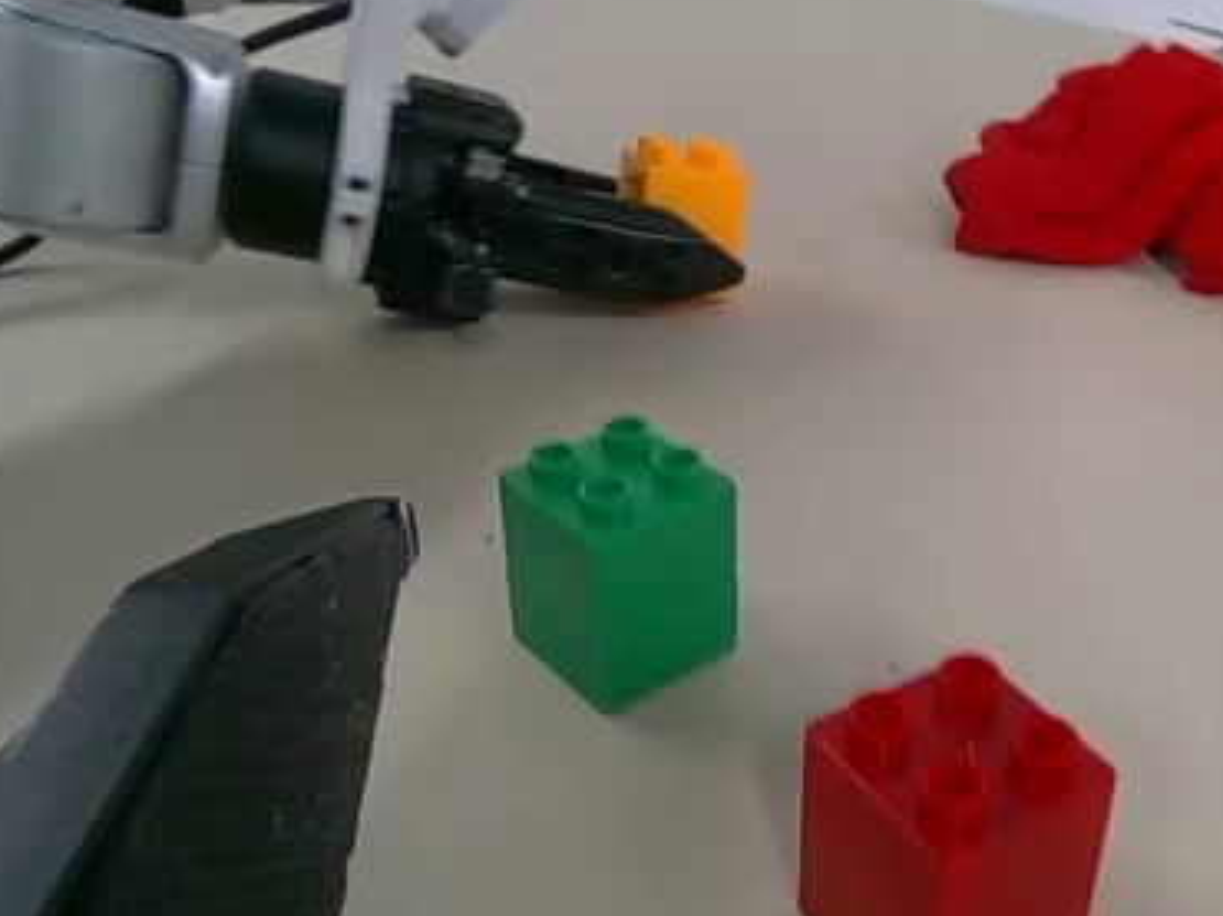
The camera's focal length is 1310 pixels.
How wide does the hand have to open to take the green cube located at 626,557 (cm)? 4.4 cm
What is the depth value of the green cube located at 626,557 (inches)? 8.8 in
